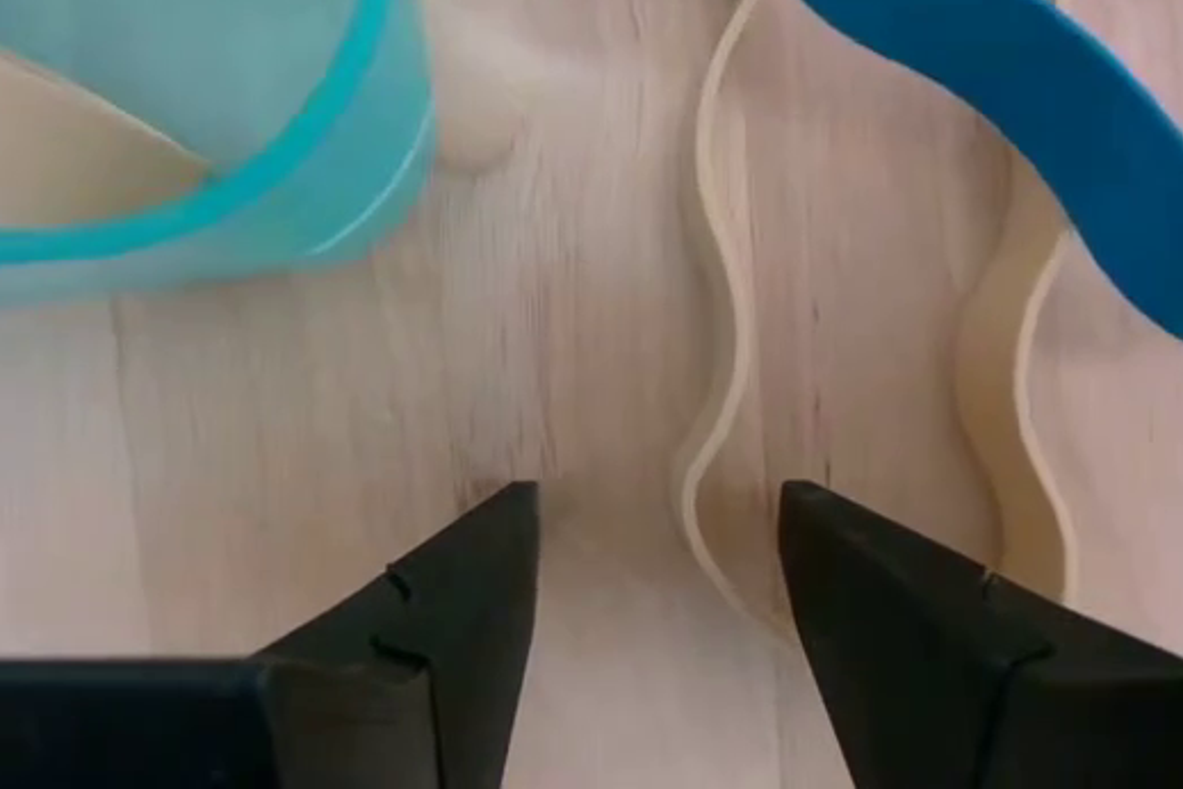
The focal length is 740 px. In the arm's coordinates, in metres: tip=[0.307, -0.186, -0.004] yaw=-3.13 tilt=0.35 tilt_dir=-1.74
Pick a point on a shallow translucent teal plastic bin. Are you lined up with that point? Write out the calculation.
Shallow translucent teal plastic bin: pixel (265, 60)
Spot straight below the gripper: (652, 503)
Gap right in the picture: about -0.058 m
Gap up in the picture: about 0.066 m
Picture right, in the arm's axes = (cos(yaw), sin(yaw)) = (cos(-3.13), sin(-3.13)) = (-1.000, -0.012)
Picture up, in the arm's axes = (-sin(yaw), cos(yaw)) = (0.012, -1.000)
Move = gap right * picture right + gap up * picture up = -0.058 * (-1.000, -0.012) + 0.066 * (0.012, -1.000) = (0.059, -0.065) m
Goal = tip + move = (0.307, -0.186) + (0.059, -0.065) = (0.366, -0.251) m
Distance to move = sqrt(0.059^2 + (-0.065)^2) = 0.088 m
Lined up (within 0.02 m)? 0.088 >= 0.02, so no
